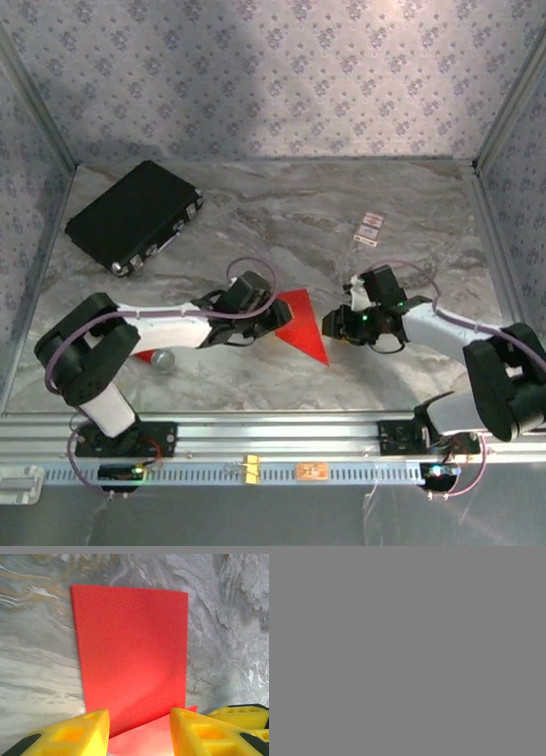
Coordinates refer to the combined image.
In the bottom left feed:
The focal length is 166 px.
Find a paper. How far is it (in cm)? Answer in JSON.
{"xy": [130, 647], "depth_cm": 11.7}
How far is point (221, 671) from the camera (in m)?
0.216
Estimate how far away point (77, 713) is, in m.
0.100
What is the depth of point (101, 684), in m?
0.107
